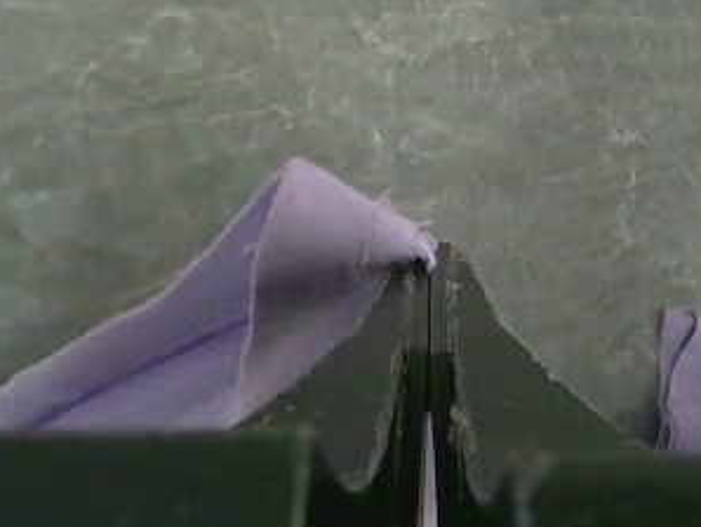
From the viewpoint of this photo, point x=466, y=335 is 10.3 cm away.
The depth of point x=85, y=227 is 47.5 cm.
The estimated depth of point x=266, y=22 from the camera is 53.0 cm.
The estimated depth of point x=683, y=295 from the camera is 62.0 cm.
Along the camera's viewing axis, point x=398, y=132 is 55.2 cm out.
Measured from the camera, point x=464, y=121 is 57.2 cm away.
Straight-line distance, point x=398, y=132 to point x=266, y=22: 10.1 cm.
